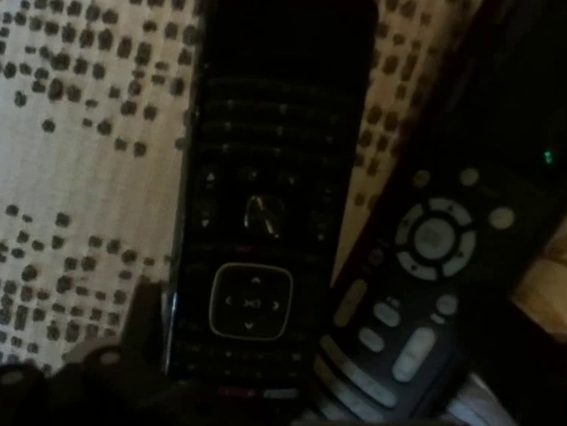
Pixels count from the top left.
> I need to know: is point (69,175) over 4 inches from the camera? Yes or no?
yes
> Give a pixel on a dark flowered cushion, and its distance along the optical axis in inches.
This image doesn't seem to have a dark flowered cushion in it.
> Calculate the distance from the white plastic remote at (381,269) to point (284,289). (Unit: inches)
I can't spot any white plastic remote.
